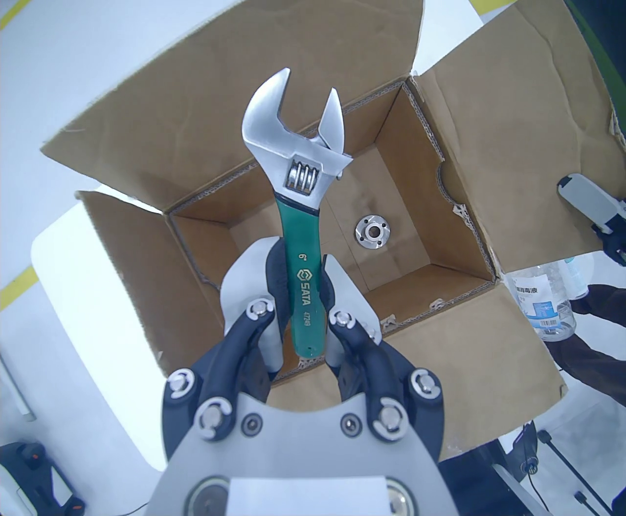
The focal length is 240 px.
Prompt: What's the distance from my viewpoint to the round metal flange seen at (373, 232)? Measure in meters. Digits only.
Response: 0.398

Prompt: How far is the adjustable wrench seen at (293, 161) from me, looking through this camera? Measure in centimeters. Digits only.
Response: 10.0

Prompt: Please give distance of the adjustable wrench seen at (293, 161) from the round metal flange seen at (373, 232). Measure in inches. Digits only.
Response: 12.7

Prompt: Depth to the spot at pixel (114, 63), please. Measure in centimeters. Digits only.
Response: 101.2

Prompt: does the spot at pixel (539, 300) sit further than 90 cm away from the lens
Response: no

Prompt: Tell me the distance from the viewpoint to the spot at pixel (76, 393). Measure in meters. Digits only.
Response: 1.198

